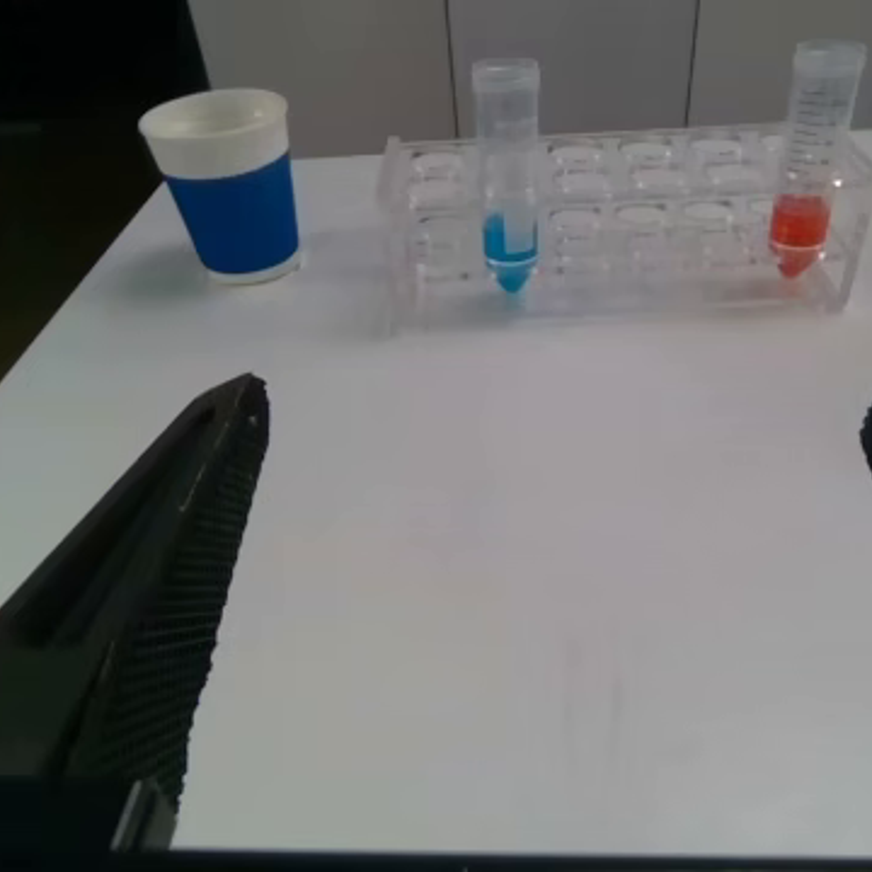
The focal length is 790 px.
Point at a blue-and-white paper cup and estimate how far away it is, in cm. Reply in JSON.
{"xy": [219, 141], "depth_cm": 39.7}
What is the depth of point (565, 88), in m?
1.325
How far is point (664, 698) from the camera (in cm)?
24.6
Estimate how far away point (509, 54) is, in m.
1.296
